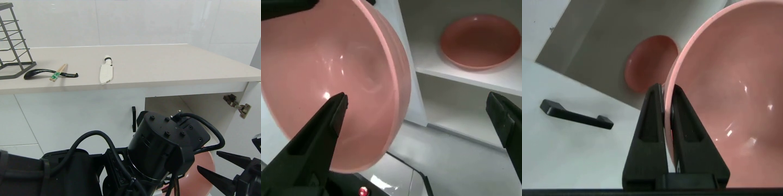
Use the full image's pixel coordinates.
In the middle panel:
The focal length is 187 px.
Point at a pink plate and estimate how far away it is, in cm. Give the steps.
Location: (480, 42)
Edges: (443, 52), (519, 31)
Apparent size = √((519 - 443)² + (52 - 31)²) = 79 px
Real size ≈ 16.4 cm
Depth = focal length × real size / apparent size = 187 × 16.4 / 79 = 38.8 cm
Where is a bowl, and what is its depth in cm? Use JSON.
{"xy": [332, 79], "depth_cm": 17.1}
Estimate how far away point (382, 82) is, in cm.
17.3
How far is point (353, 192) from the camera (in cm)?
50.0
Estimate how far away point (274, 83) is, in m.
0.16
